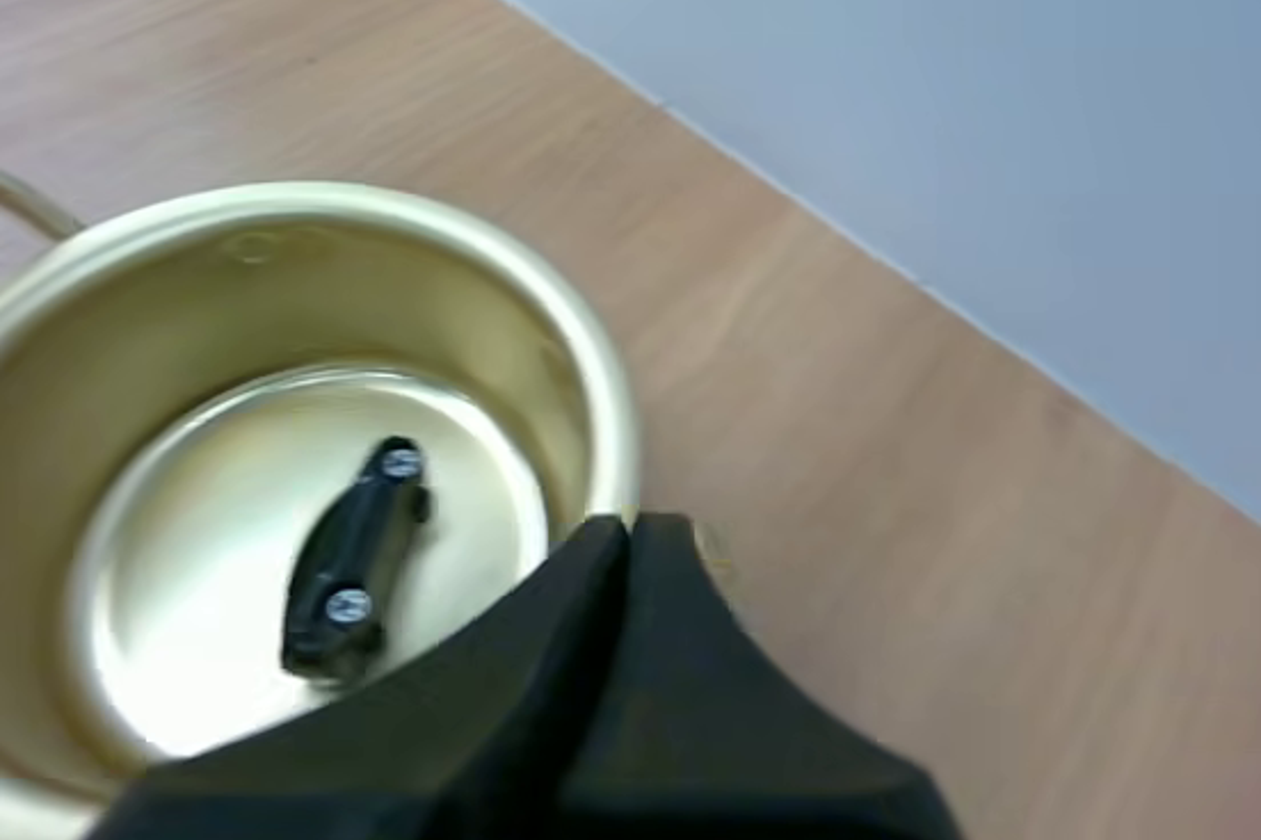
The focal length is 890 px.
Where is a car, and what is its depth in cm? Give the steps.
Position in the image: (359, 555)
Endpoints: (312, 676), (398, 437)
Apparent span = √((398 − 312)² + (676 − 437)²) = 254 px
True span ≈ 6.8 cm
Depth = focal length × true span / apparent span = 890 × 6.8 / 254 = 23.8 cm
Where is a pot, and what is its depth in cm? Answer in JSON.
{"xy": [572, 357], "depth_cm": 22.1}
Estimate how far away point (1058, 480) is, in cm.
31.5
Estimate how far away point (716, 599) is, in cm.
9.3
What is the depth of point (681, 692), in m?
0.07
